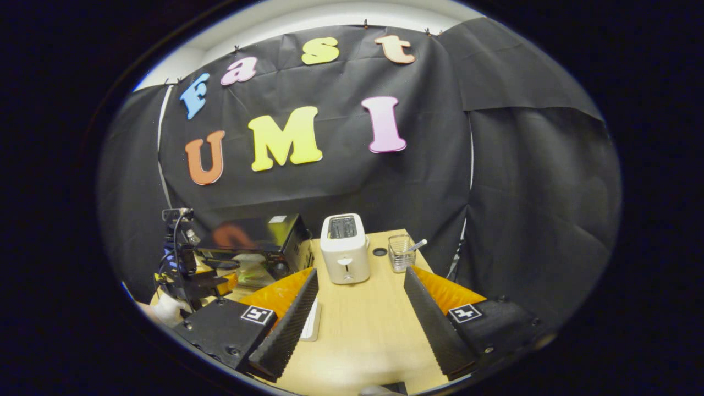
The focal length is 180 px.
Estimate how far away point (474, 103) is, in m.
0.55
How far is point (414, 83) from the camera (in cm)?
61.5
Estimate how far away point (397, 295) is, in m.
0.39
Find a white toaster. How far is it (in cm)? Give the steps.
Position in the image: (343, 238)
Edges: (321, 249), (367, 247)
Size in the image = √((367 − 321)² + (249 − 247)²) = 46 px
Actual size ≈ 11.3 cm
Distance = focal length × actual size ÷ size in the image = 180 × 11.3 ÷ 46 = 44.2 cm
